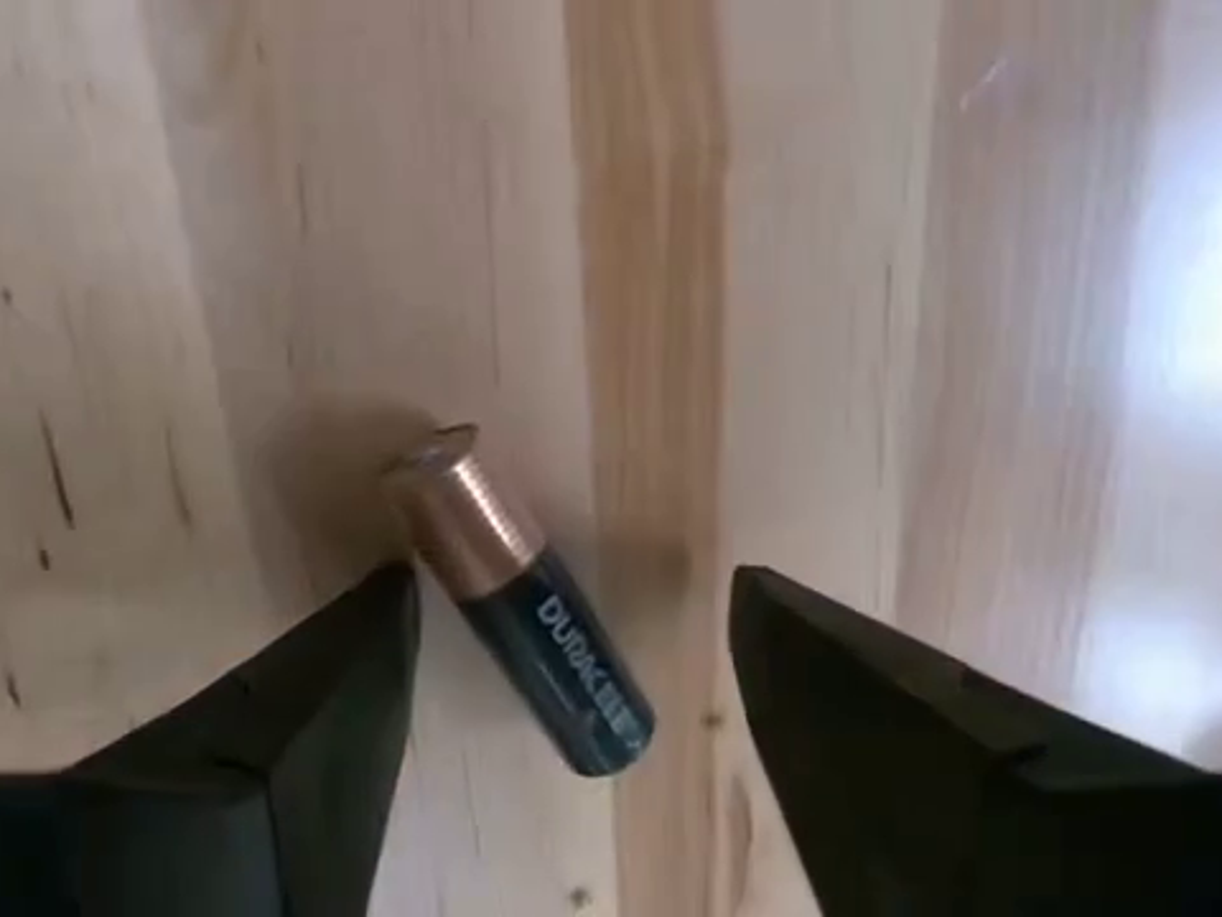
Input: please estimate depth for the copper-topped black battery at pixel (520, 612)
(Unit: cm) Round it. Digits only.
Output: 9
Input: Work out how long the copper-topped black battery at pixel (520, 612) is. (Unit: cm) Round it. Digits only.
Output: 5
